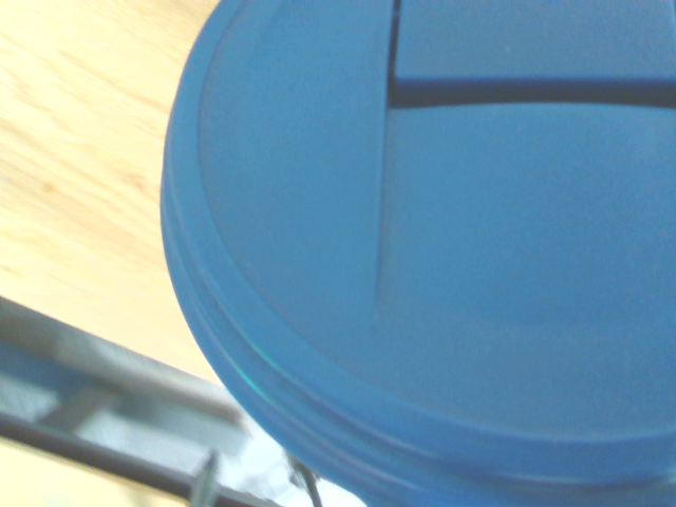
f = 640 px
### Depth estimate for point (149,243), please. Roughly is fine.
39 centimetres

